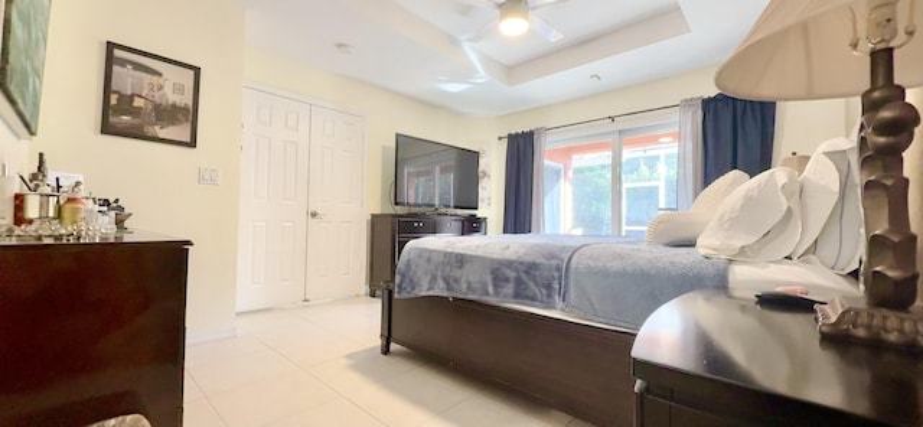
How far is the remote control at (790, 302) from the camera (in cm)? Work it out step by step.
Edges: (755, 295), (824, 303)
Actual span across the view ≈ 13.1 cm
Span in pixels = √((824 - 755)² + (303 - 295)²) = 69 px
Focal length ≈ 380 px
Distance = focal length · actual span / span in pixels = 380 · 13.1 / 69 = 72.1 cm
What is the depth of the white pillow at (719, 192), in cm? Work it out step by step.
Edges: (695, 214), (741, 170)
Actual span across the view ≈ 30.4 cm
Span in pixels = √((741 - 695)² + (214 - 170)²) = 64 px
Distance = focal length · actual span / span in pixels = 380 · 30.4 / 64 = 180.5 cm
